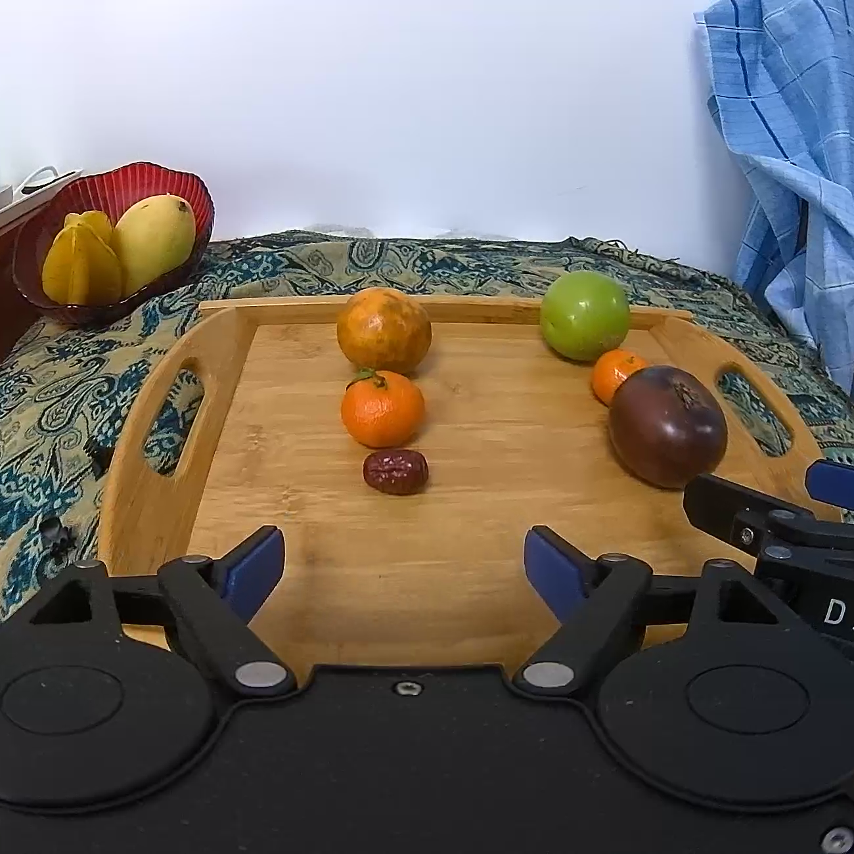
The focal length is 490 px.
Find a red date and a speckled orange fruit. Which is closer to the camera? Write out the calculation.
Red date: pixel (395, 471), depth ~ 21.0 cm
Speckled orange fruit: pixel (384, 330), depth ~ 25.7 cm
Depths: 21.0 < 25.7
Answer: red date
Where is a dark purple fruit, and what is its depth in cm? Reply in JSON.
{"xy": [668, 426], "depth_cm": 20.4}
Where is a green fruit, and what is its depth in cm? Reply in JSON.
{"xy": [584, 316], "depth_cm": 28.1}
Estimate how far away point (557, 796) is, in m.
0.04
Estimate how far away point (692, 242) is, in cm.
64.8
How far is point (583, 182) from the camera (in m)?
0.59
